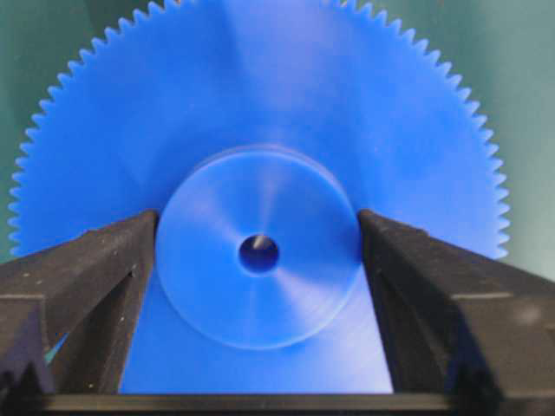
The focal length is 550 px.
**Question:** For this image, is the surface at 149,245 less than 330 millimetres away from the camera? (yes/no)
**Answer:** Yes.

**Question:** Need depth of the surface at 463,313 from the camera. No need to be exact.
**Answer:** It's 93 millimetres away.

**Question:** I want to know how far the surface at 542,198 is from the camera. No need to be exact.
**Answer:** 252 millimetres.

**Question:** Which of the surface at 479,43 and the surface at 416,272 is at the front, depth-wise?
**Answer:** The surface at 416,272 is the nearer one.

**Question:** Looking at this photo, what's the depth of the surface at 539,78? No need to be exact.
**Answer:** 234 millimetres or so.

